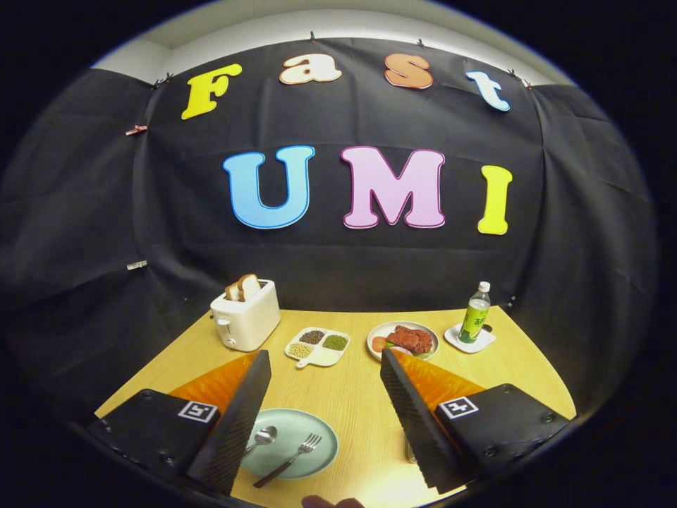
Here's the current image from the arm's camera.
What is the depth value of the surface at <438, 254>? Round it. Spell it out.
seventy-nine centimetres
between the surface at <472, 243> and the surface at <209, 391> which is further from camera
the surface at <472, 243>
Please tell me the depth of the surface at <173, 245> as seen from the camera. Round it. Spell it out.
eighty-two centimetres
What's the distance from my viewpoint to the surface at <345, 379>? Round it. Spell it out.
forty-eight centimetres
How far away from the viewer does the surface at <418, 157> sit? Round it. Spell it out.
sixty-nine centimetres
